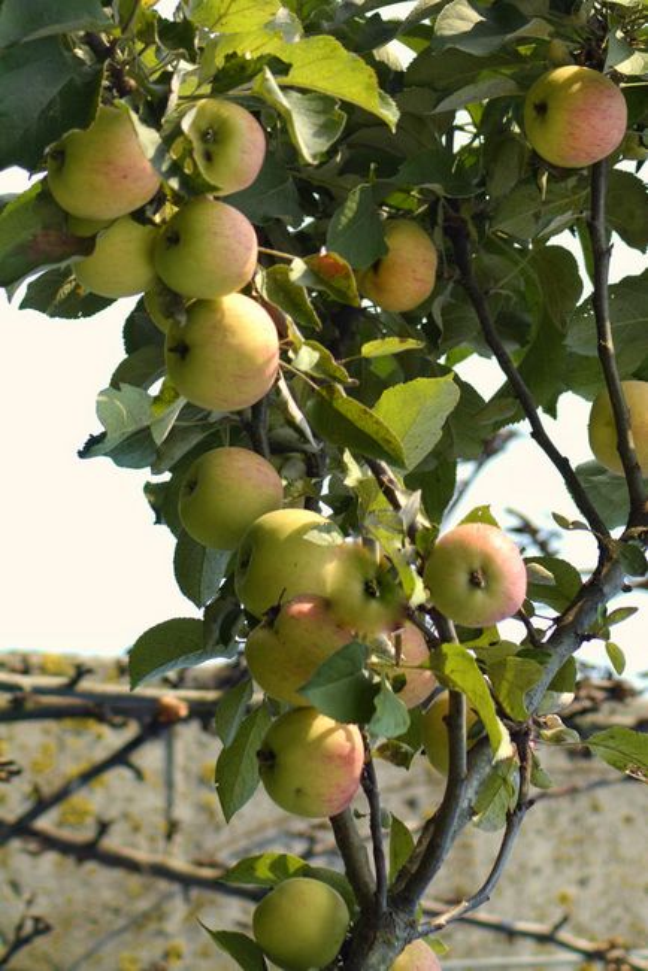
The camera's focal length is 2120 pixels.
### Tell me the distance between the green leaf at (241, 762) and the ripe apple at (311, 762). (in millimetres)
Approx. 204 mm.

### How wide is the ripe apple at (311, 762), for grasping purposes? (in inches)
Approx. 2.5 in.

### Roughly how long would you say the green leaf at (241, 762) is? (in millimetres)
Approx. 79 mm.

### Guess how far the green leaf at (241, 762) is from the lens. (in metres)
Approx. 1.366 m.

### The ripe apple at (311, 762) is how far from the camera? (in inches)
Approx. 46.1 in.

